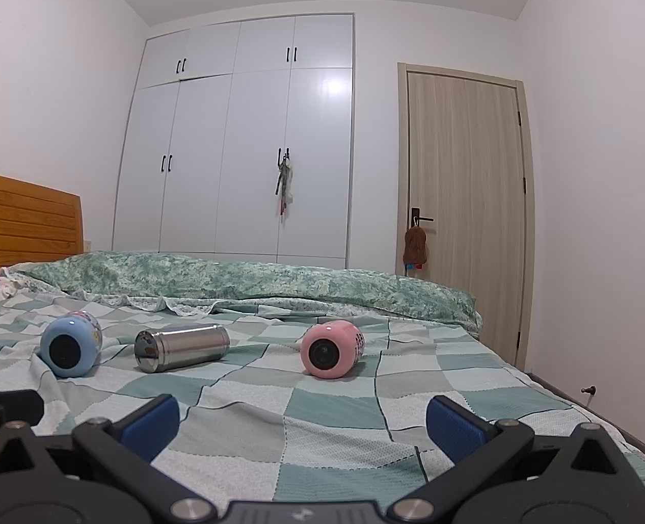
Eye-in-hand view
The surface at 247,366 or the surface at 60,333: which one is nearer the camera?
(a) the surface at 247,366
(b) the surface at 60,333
b
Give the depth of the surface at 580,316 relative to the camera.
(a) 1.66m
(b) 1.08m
a
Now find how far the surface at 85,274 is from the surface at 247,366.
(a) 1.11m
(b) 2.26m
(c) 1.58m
a
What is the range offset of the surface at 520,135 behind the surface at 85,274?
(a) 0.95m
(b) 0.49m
a
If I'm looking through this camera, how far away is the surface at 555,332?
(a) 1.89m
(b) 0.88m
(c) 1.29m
a
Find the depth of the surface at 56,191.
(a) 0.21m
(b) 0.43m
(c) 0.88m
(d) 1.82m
d
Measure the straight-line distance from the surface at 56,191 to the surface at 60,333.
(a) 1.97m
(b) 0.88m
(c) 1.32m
a
